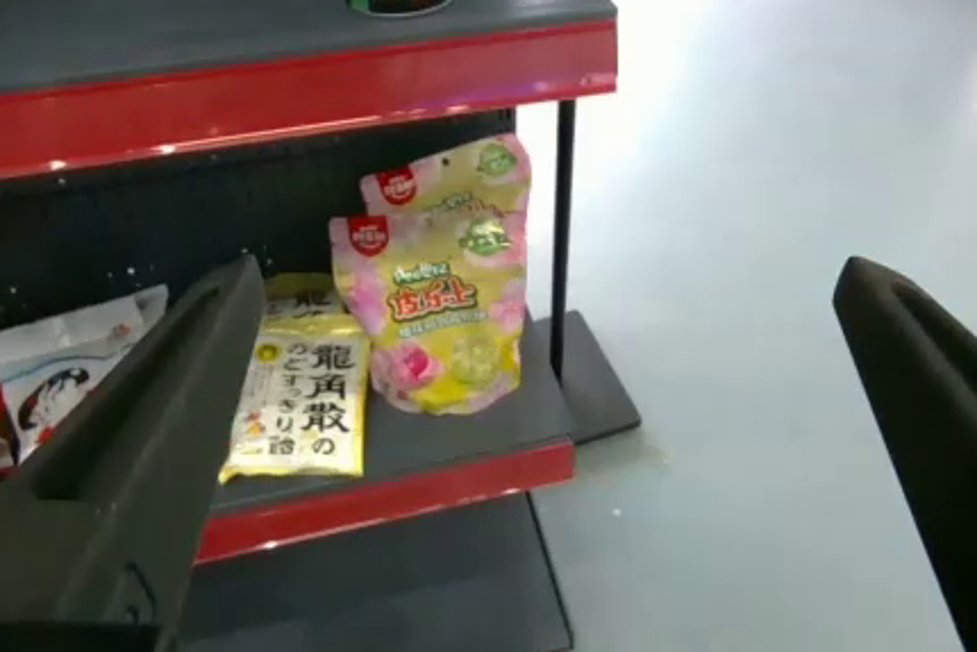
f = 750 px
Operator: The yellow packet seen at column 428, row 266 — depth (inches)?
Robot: 26.1 in
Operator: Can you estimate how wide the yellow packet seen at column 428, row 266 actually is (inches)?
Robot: 6.2 in
